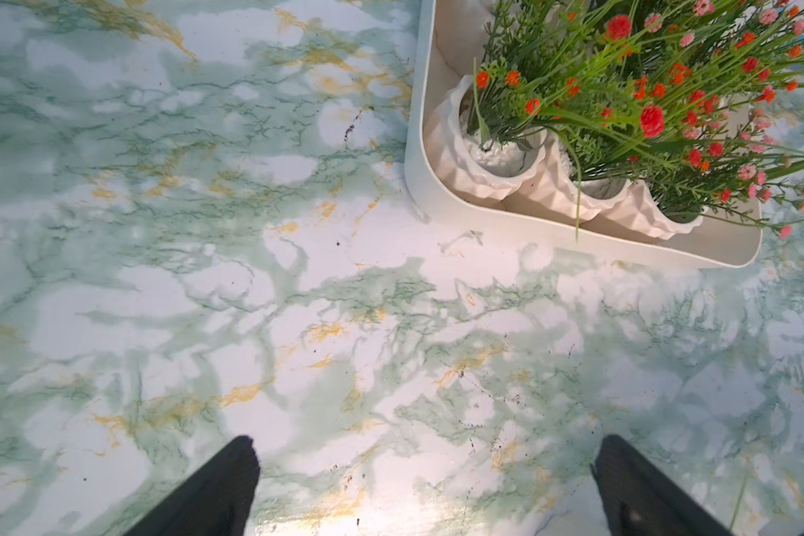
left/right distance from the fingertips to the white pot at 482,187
4.6cm right, more or less.
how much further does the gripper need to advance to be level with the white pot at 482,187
19.4cm forward.
